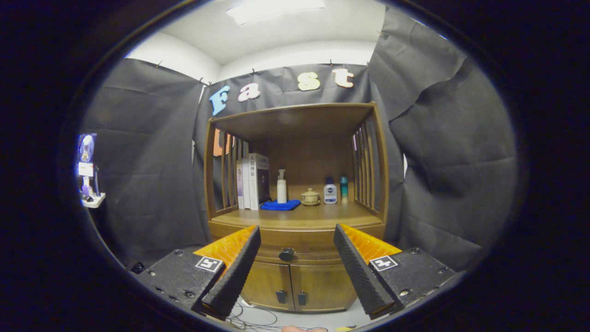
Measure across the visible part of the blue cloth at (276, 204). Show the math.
Real size ≈ 17.9 cm
Opposite edges: (261, 205), (298, 204)
Apparent size = √((298 − 261)² + (205 − 204)²) = 37 px
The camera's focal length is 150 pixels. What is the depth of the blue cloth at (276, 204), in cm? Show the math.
Depth = focal length × real size / apparent size = 150 × 17.9 / 37 = 72.6 cm
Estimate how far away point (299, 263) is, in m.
0.346
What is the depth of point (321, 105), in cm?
41.8
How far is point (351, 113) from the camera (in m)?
0.462
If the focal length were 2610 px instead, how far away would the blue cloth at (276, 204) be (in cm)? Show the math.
Depth = focal length × real size / apparent size = 2610 × 17.9 / 37 = 1262.7 cm
